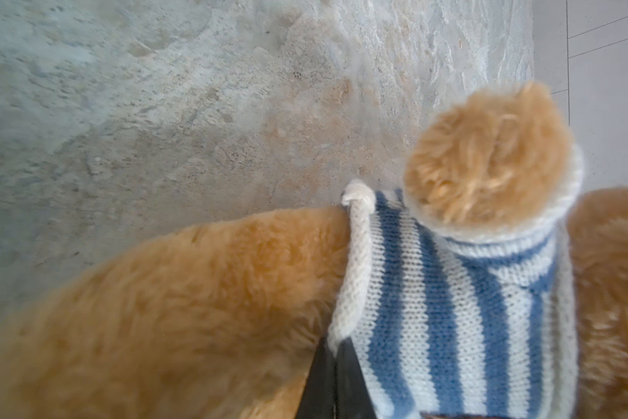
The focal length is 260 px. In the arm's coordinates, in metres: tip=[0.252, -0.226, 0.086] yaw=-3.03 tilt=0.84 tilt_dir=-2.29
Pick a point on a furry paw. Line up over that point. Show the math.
Furry paw: pixel (486, 154)
Where the gripper would land: (332, 351)
Gap right in the picture ≈ 0.013 m
Gap up in the picture ≈ 0.060 m
Picture right, in the arm's axes = (cos(yaw), sin(yaw)) = (cos(-3.03), sin(-3.03)) = (-0.994, -0.111)
Picture up, in the arm's axes = (-sin(yaw), cos(yaw)) = (0.111, -0.994)
Move = gap right × picture right + gap up × picture up = 0.013 × (-0.994, -0.111) + 0.060 × (0.111, -0.994) = (-0.006, -0.061) m
New position = tip + move = (0.252, -0.226) + (-0.006, -0.061) = (0.246, -0.287) m
Length of the move = √((-0.006)² + (-0.061)²) = 0.061 m
Lined up before the move (within 0.02 m)? 0.061 ≥ 0.02, so no
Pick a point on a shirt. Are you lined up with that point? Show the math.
Shirt: pixel (451, 307)
Where the gripper would land: (332, 351)
Gap right in the picture ≈ 0.023 m
Gap up in the picture ≈ 0.018 m
Picture right, in the arm's axes = (cos(yaw), sin(yaw)) = (cos(-3.03), sin(-3.03)) = (-0.994, -0.111)
Picture up, in the arm's axes = (-sin(yaw), cos(yaw)) = (0.111, -0.994)
Move = gap right × picture right + gap up × picture up = 0.023 × (-0.994, -0.111) + 0.018 × (0.111, -0.994) = (-0.021, -0.020) m
New position = tip + move = (0.252, -0.226) + (-0.021, -0.020) = (0.231, -0.246) m
Length of the move = √((-0.021)² + (-0.020)²) = 0.029 m
Lined up (within 0.02 m)? 0.029 ≥ 0.02, so no
